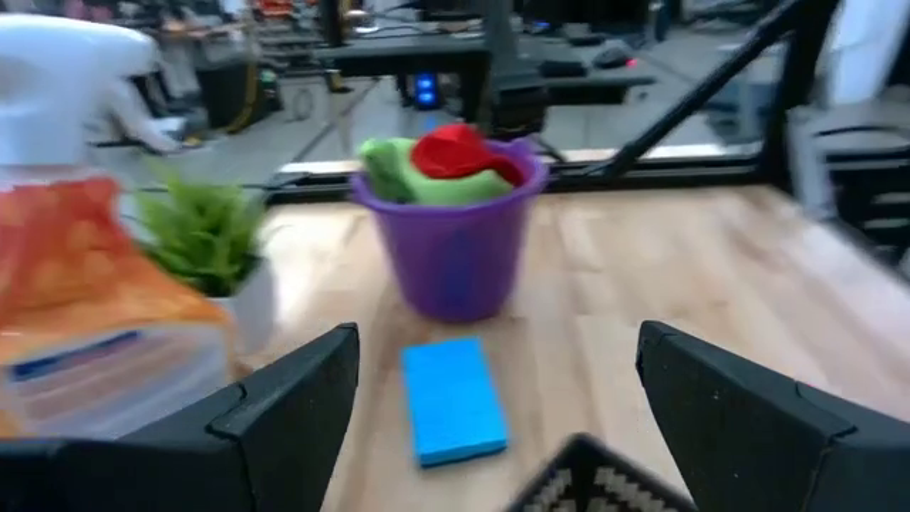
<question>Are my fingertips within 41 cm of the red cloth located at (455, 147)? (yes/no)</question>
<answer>Yes.</answer>
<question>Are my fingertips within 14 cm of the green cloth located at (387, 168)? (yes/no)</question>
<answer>No.</answer>
